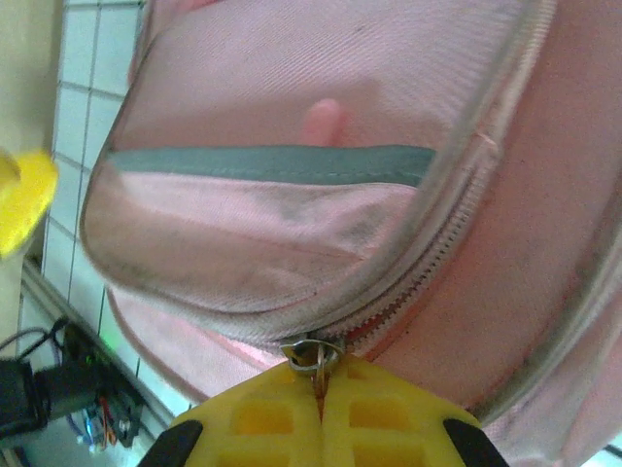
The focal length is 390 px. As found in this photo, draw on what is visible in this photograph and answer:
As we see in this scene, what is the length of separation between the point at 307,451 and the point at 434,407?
0.081 ft

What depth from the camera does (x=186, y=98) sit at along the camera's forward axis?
0.690 feet

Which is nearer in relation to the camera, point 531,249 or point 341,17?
point 531,249

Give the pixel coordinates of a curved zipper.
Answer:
(428, 272)

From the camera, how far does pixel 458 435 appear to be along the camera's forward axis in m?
0.058

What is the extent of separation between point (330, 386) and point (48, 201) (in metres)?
0.225

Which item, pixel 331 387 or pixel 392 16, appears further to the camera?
pixel 392 16

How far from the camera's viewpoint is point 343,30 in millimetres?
170

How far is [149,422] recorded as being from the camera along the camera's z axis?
427 millimetres

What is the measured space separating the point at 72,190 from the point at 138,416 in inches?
12.50

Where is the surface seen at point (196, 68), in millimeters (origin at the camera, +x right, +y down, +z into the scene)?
(-64, -94, 213)

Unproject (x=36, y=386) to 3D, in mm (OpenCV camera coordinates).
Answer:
(-308, 168, 427)

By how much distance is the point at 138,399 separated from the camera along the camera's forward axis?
0.435 meters

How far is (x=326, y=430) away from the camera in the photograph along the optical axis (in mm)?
61

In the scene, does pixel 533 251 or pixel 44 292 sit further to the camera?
pixel 44 292

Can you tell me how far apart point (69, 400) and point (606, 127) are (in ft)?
1.788

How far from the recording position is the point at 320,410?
67mm

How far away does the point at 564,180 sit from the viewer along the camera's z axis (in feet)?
0.428
